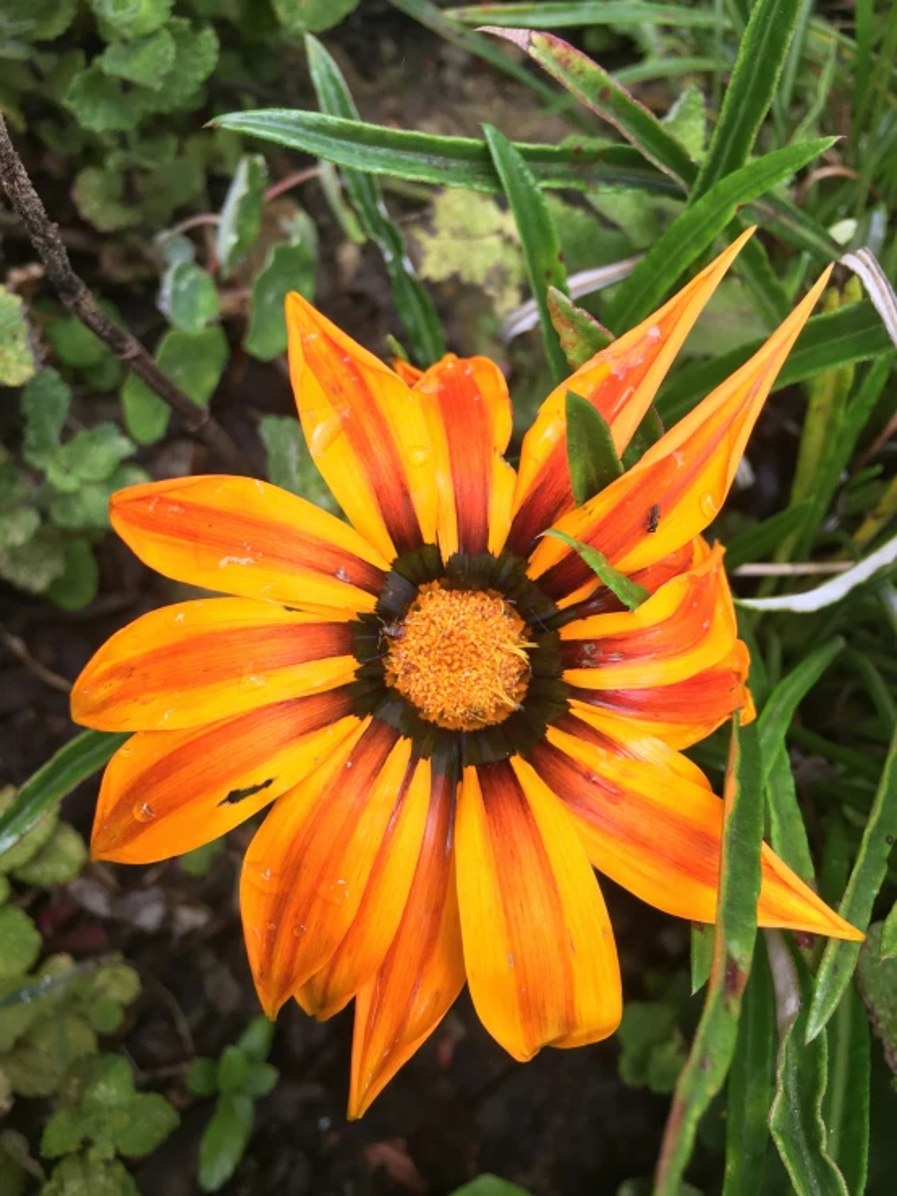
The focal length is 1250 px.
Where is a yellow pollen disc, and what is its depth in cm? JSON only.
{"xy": [460, 657], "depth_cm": 12.6}
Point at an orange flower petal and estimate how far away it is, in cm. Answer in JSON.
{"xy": [413, 963], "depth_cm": 12.1}
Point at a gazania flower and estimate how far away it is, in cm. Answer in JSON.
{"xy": [442, 688], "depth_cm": 12.7}
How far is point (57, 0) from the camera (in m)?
0.145
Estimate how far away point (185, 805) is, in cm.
11.8
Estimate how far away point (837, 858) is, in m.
0.145
